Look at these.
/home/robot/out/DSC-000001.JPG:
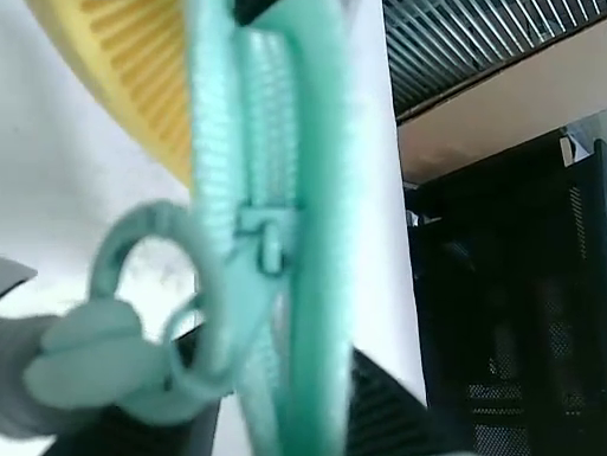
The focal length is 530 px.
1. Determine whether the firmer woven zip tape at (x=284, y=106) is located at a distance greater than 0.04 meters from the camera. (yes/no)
Yes.
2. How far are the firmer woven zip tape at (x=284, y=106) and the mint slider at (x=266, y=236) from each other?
0.023 meters.
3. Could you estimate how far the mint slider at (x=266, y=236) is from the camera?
0.092 meters.
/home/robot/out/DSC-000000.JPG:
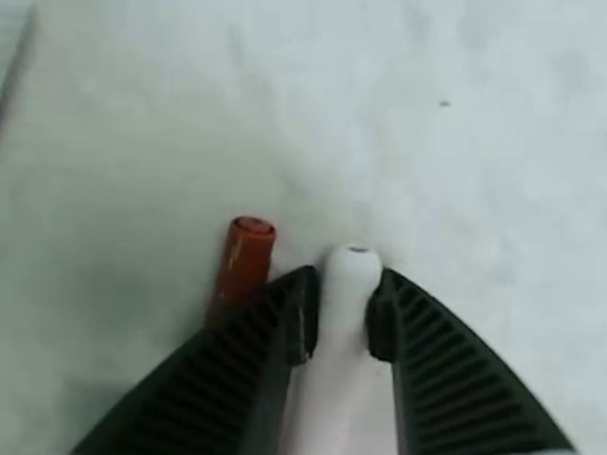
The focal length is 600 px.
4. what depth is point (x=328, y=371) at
0.135 meters.
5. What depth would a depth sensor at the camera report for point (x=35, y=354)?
0.161 meters.
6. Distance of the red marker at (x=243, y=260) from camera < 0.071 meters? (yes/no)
No.
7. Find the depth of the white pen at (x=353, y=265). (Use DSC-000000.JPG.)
0.132 meters.
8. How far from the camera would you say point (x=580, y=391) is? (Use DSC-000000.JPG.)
0.141 meters.
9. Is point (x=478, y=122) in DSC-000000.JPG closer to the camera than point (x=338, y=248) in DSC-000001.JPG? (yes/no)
No.
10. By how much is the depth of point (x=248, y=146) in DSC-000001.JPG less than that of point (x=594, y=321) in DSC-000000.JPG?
0.040 meters.
